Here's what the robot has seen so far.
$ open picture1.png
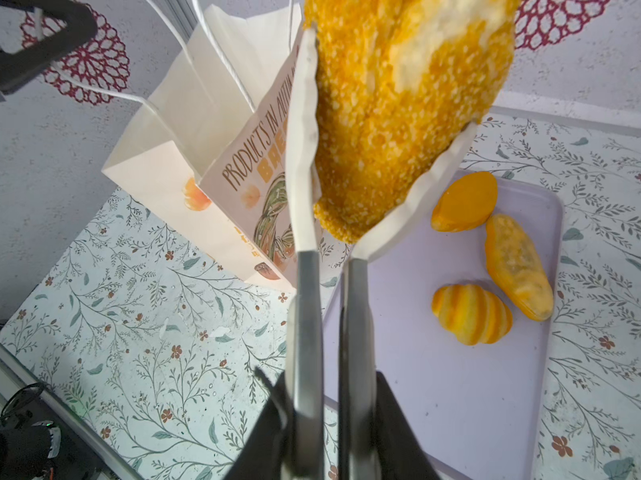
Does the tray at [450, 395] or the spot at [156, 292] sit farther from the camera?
the spot at [156, 292]
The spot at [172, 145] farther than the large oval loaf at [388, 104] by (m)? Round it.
0.11 metres
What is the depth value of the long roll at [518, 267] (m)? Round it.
0.33 metres
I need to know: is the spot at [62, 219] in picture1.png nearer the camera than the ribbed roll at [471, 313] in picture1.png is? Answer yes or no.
no
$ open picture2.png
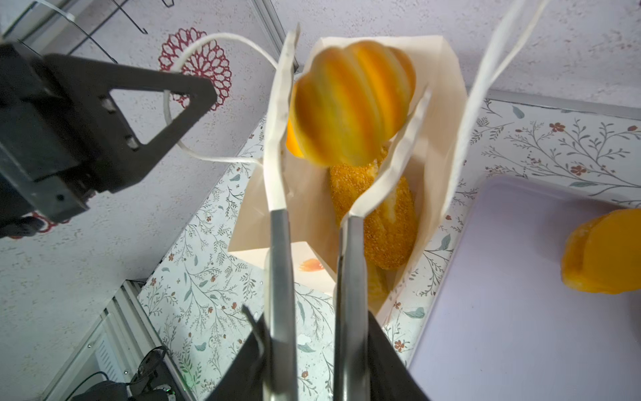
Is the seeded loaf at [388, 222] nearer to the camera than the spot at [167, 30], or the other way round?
the seeded loaf at [388, 222]
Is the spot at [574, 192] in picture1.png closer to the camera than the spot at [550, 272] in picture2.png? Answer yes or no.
no
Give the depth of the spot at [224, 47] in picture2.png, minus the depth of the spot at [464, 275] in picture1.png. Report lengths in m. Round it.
0.20 metres
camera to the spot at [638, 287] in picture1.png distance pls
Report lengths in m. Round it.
0.32 metres
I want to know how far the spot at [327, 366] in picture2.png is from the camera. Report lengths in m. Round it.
0.34 metres
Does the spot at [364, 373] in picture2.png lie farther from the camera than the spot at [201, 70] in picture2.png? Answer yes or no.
no
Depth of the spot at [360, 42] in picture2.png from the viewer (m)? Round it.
0.13 metres
